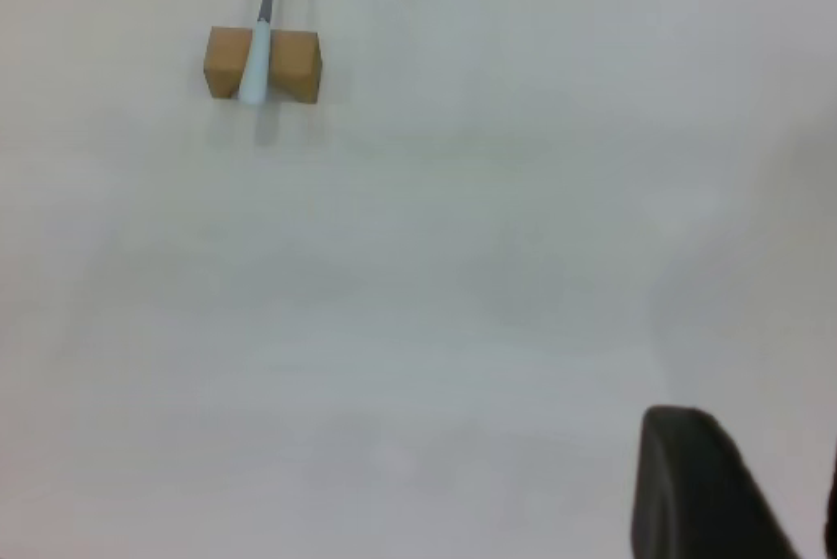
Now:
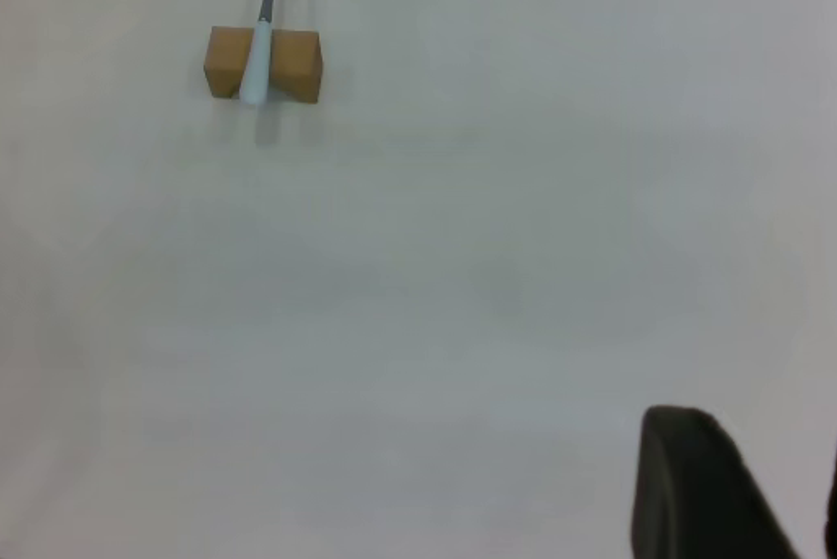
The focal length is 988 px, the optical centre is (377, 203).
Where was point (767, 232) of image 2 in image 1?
[766, 232]
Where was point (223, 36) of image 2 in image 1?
[222, 37]
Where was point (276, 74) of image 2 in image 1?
[275, 74]
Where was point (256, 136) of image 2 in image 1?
[255, 136]
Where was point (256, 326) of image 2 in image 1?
[255, 326]
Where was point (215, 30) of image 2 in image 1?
[214, 30]
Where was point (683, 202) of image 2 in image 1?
[681, 202]
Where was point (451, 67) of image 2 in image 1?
[450, 67]
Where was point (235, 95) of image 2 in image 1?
[234, 95]
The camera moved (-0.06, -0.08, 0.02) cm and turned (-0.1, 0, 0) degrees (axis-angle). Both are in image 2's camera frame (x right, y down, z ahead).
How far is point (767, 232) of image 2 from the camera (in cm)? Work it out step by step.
Match in image 1: (766, 232)
Lens distortion: small
Without the rotation = (766, 232) rotated by (0.1, 0, 0) degrees = (766, 230)
Shift in y = 230 - 232 = -2 px, too small to triangulate
Depth by eye ≈ 52.2 cm
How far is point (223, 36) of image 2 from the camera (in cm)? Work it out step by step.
Match in image 1: (222, 37)
Lens distortion: small
Without the rotation = (222, 37) rotated by (0.1, 0, 0) degrees = (222, 35)
Shift in x = 222 - 223 = -1 px, too small to triangulate
Depth by eye ≈ 55.9 cm
